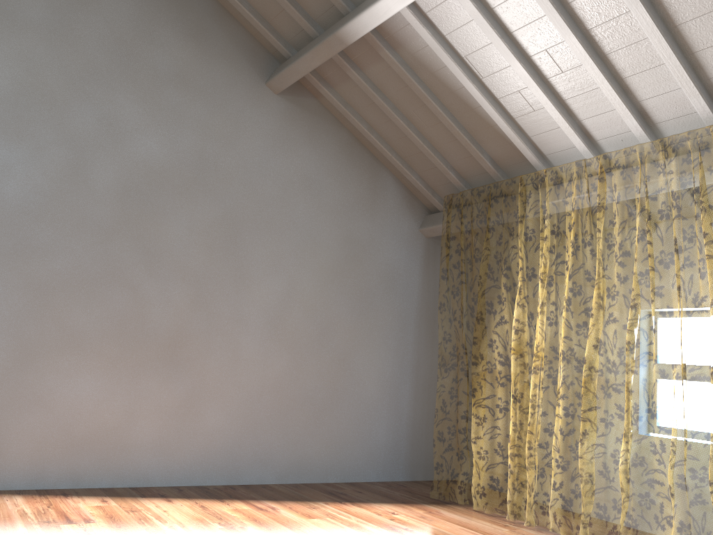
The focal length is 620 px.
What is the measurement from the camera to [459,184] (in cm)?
545

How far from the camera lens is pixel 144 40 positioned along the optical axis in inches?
183

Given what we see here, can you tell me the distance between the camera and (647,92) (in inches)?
152

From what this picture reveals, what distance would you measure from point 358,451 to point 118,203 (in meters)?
2.87

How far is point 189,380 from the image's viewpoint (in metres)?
4.61

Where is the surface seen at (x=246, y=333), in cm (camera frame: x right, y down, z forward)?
(-88, 52, 491)

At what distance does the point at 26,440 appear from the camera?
3973mm

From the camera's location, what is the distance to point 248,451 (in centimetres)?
483

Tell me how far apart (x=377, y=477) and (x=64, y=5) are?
449 cm

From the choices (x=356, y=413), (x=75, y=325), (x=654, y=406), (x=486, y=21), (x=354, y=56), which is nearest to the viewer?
(x=486, y=21)

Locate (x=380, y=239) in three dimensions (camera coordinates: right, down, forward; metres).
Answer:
(0.22, -0.26, 5.76)

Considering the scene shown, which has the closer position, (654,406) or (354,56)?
(354,56)

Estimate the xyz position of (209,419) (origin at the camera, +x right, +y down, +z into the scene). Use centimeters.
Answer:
(-111, 115, 468)

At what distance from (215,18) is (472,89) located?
2.18m

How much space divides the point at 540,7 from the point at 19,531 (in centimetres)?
400

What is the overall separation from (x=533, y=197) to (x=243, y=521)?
1205 centimetres

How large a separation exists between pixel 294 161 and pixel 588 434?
17267 mm

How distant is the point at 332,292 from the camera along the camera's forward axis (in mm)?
5402

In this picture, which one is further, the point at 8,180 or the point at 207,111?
the point at 207,111

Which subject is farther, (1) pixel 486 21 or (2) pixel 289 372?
(2) pixel 289 372

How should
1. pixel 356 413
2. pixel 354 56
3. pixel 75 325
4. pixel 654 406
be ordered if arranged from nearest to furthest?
pixel 75 325, pixel 354 56, pixel 356 413, pixel 654 406

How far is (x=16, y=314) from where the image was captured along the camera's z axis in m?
4.00

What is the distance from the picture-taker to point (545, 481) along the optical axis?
13023 mm
